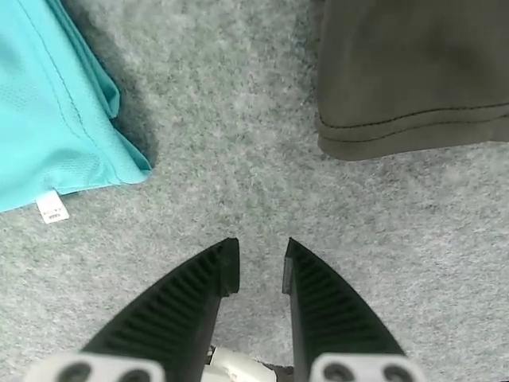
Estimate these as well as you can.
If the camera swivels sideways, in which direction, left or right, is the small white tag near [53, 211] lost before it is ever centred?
right
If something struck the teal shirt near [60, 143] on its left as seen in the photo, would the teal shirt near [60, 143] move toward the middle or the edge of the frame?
the middle
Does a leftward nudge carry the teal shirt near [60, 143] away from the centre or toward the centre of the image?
away from the centre
